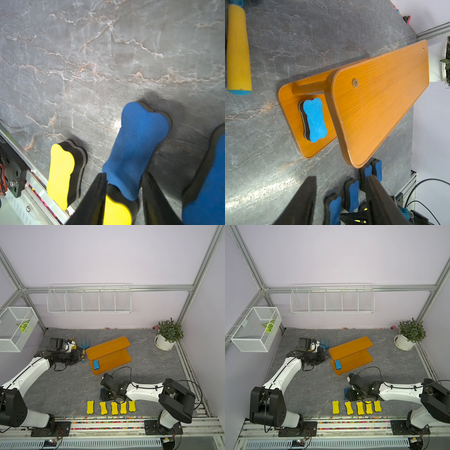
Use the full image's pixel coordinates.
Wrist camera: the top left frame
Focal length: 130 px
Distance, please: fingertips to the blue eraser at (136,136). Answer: 34 millimetres
